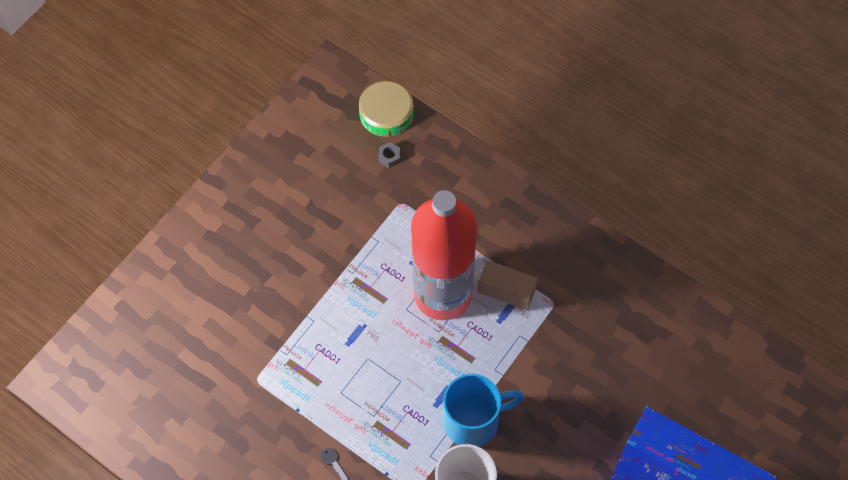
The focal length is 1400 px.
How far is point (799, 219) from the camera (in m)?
3.003
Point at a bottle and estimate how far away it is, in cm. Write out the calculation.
Position in the image: (443, 256)
Edge pixels: (412, 255), (474, 255)
Size in pixels = 474 - 412 = 62 px
Actual size ≈ 8.4 cm
Distance from the camera = focal length × actual size / size in pixels = 1400 × 8.4 / 62 = 189.7 cm
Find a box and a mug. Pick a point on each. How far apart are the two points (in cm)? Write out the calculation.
Box: pixel (507, 285), depth ≈ 204.1 cm
Mug: pixel (474, 409), depth ≈ 200.3 cm
Gap in the image plane ≈ 18.3 cm
Depth gap = 204.1 - 200.3 = 3.8 cm
Total distance = √(gap in the image plane² + depth gap²) = √(18.3² + 3.8²) = 18.7 cm
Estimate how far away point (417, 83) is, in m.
3.150
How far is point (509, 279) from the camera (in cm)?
204.5
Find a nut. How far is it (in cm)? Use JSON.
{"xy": [389, 161], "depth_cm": 215.6}
